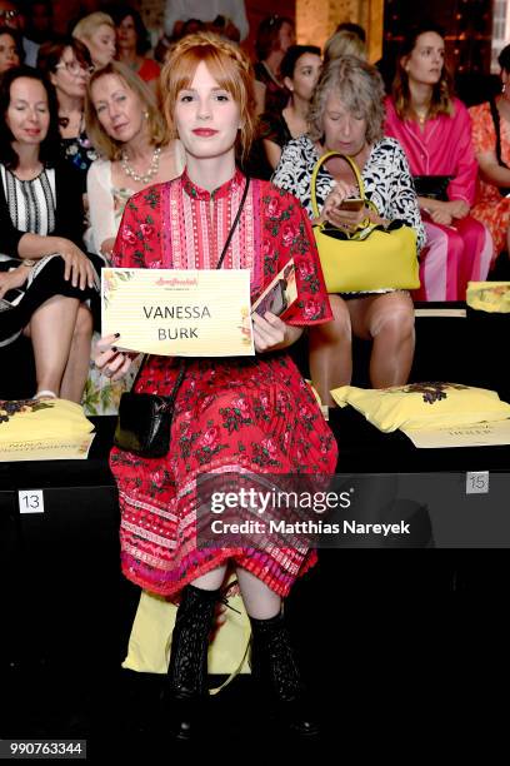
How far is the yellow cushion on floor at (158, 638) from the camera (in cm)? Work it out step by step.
Endpoints: (121, 663), (250, 663)
Actual span ≈ 31.3 cm
Span in the image = 250 - 121 = 129 px
Focal length ≈ 900 px
Depth = focal length * actual span / span in the image = 900 * 31.3 / 129 = 218.4 cm
